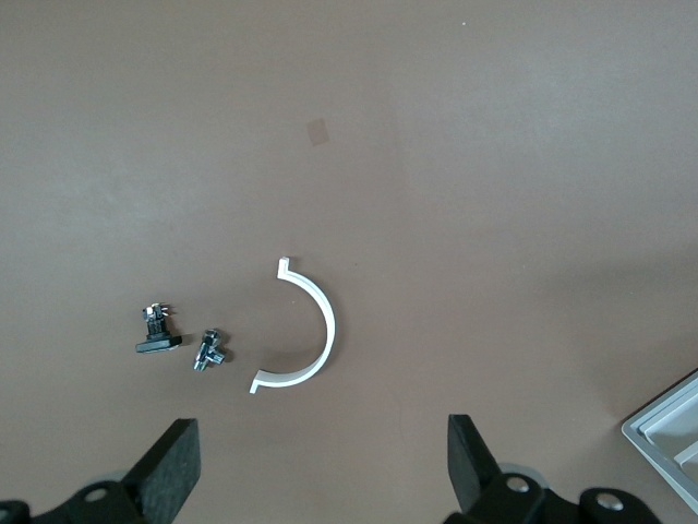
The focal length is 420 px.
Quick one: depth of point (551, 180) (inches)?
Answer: about 20.7 in
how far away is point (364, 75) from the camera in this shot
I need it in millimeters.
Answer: about 518 mm
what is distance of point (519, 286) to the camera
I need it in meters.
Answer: about 0.555 m
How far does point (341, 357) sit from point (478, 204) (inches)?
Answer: about 10.8 in
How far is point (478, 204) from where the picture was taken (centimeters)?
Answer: about 53.8 cm
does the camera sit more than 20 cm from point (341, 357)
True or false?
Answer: true
